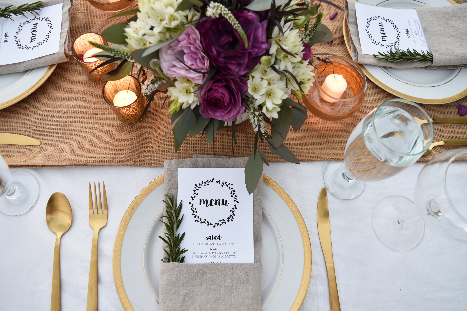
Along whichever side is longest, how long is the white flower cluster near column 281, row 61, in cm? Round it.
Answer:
9cm.
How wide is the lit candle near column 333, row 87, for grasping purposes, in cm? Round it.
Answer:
3cm.
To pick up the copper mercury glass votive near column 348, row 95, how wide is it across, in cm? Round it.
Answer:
9cm.
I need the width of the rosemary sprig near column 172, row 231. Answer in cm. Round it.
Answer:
3cm.
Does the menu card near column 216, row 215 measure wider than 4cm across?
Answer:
Yes.
